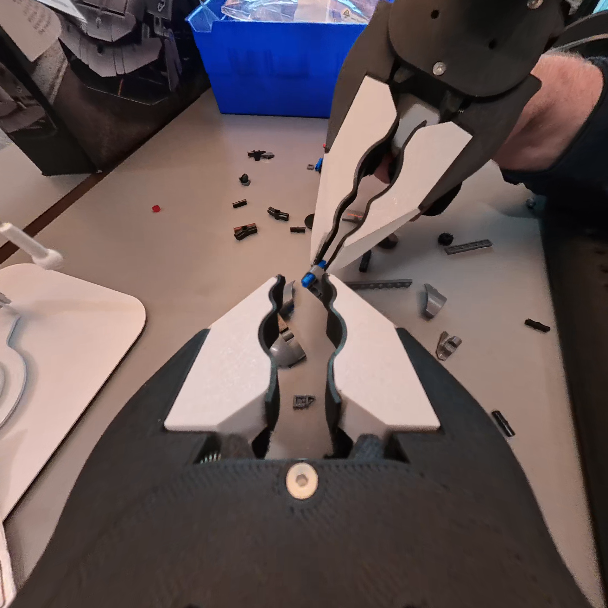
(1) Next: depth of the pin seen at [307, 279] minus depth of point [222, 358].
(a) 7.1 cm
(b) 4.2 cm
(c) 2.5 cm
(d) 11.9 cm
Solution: a
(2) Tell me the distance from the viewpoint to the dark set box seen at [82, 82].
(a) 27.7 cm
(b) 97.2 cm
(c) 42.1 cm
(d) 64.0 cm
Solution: a
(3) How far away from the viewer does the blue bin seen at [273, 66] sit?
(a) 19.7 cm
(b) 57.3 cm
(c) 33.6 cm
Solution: c
